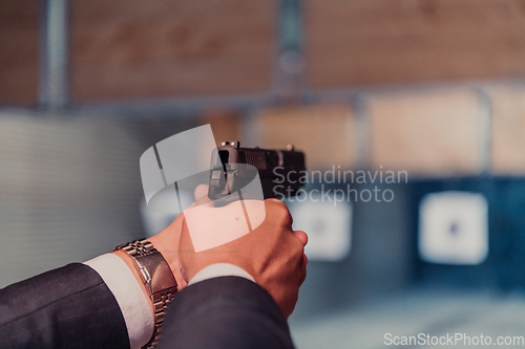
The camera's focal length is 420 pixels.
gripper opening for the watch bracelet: 2.2 cm
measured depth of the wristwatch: 28.6 cm
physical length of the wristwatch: 7.5 cm
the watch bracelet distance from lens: 28.5 cm
